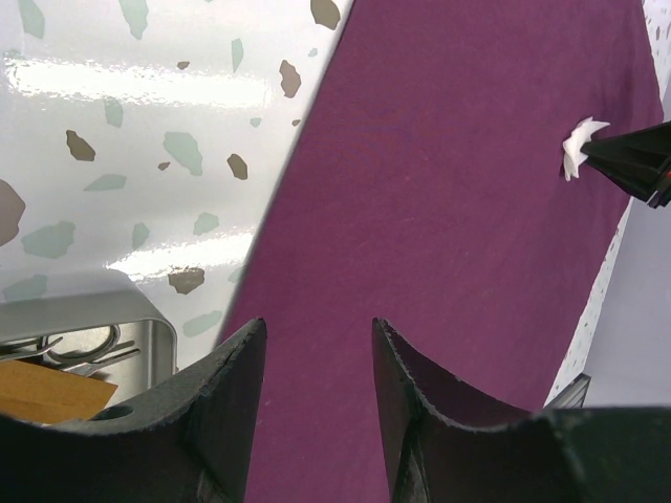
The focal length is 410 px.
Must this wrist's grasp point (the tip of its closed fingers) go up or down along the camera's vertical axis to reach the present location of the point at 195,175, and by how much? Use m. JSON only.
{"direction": "up", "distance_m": 0.060}

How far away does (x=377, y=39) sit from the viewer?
8.88 inches

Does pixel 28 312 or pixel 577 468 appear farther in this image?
pixel 28 312

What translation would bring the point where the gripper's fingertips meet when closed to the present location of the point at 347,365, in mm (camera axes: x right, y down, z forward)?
(12, 54, 142)

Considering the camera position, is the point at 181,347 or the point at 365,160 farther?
the point at 365,160

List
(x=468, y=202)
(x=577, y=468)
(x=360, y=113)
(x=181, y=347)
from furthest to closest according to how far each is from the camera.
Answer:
(x=468, y=202) → (x=360, y=113) → (x=181, y=347) → (x=577, y=468)

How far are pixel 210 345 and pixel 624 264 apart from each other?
773 mm

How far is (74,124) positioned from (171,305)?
0.283 feet

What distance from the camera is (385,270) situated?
28.7 centimetres

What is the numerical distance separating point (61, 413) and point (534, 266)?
1.476ft

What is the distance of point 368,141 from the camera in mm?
243

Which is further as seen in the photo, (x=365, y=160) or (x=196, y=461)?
(x=365, y=160)

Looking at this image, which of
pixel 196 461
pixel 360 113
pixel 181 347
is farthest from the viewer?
pixel 360 113

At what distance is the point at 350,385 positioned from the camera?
298 millimetres

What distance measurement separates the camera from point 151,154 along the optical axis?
0.168m

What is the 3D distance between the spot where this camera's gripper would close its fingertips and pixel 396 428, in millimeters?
64

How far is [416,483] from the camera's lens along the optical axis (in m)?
0.070

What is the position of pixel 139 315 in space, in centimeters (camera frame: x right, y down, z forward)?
(-8.0, 2.4, 16.2)

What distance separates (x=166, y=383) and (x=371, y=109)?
0.639 feet

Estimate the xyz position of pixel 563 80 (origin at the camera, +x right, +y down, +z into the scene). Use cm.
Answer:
(21.0, -16.6, 38.4)

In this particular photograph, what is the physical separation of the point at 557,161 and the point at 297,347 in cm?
34.6

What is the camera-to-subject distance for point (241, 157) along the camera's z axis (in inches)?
7.69

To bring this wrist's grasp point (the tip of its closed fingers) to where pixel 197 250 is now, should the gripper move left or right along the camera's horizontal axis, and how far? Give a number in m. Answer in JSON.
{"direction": "left", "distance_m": 0.061}

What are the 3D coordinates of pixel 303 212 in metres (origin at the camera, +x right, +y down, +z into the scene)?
(-0.021, -0.024, 0.226)

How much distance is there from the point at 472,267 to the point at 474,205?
6.0 centimetres

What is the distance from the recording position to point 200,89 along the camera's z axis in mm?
174

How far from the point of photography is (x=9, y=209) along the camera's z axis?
0.143 metres
